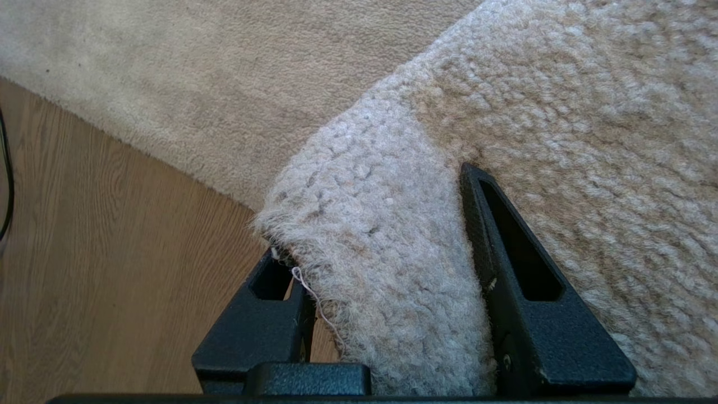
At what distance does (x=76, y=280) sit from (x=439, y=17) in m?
0.50

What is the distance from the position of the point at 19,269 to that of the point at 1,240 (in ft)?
0.18

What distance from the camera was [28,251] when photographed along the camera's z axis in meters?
0.47

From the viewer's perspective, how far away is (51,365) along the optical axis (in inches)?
17.98

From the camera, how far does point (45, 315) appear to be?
46.1cm

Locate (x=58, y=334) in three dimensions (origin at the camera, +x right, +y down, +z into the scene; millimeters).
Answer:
(-378, 155, 452)

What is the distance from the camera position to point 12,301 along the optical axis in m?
0.49

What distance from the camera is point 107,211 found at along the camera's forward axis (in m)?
0.42

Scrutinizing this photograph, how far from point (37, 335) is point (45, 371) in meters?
0.05

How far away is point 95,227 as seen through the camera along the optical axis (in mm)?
425

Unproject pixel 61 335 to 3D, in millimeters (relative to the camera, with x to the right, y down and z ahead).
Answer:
(-371, 156, 449)

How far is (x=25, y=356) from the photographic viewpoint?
18.68 inches

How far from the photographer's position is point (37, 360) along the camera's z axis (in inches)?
18.36

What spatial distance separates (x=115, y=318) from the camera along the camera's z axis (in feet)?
1.35

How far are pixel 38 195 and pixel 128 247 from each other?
0.18 metres

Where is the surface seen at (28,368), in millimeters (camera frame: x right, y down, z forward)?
(-431, 207, 472)
